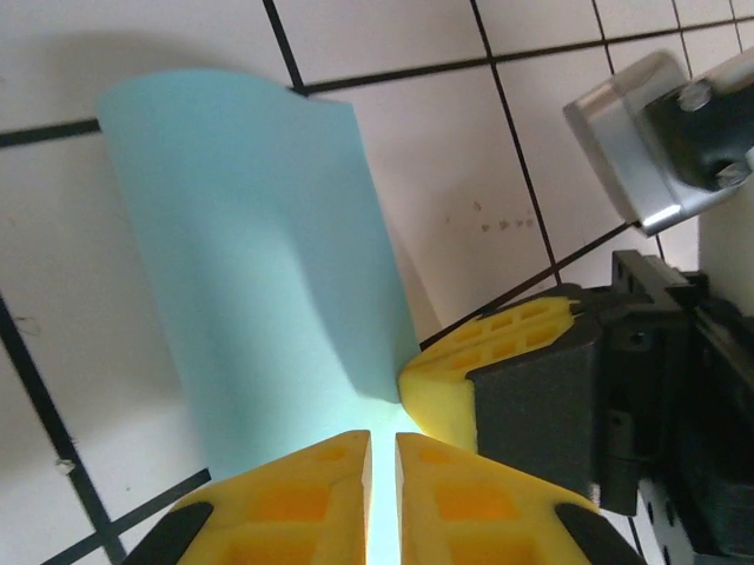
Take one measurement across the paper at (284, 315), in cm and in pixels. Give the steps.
True size ≈ 8.0 cm
Opposite edges: (171, 349), (399, 282)
Apparent size = √((399 - 171)² + (349 - 282)²) = 238 px
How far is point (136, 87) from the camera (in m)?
0.127
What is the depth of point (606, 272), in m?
0.246
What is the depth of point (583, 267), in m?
0.235
